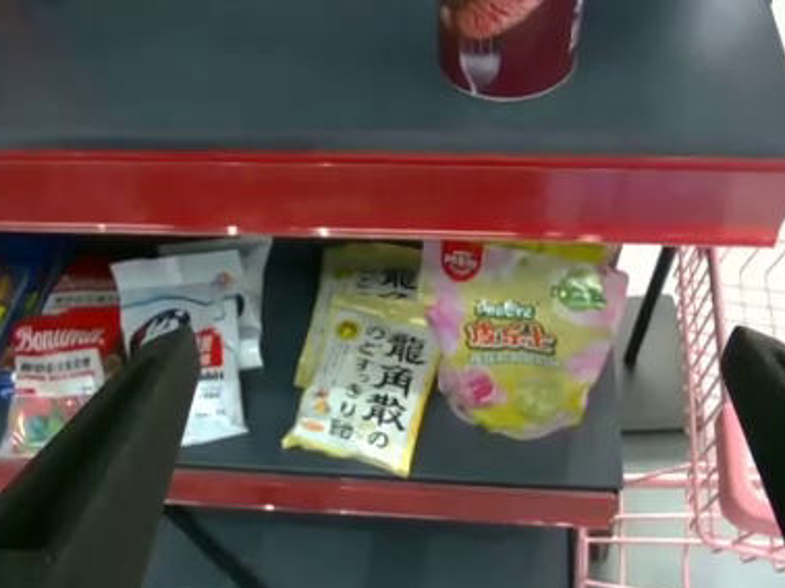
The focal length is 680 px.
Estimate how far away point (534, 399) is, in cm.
65.7
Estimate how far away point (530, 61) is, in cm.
29.0
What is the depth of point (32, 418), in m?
0.727
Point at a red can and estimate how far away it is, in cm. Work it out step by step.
Pixel: (505, 38)
Edges: (439, 50), (576, 50)
Span in pixels = 576 − 439 = 137 px
Physical span ≈ 6.0 cm
Depth = focal length × physical span ÷ span in pixels = 680 × 6.0 ÷ 137 = 29.8 cm
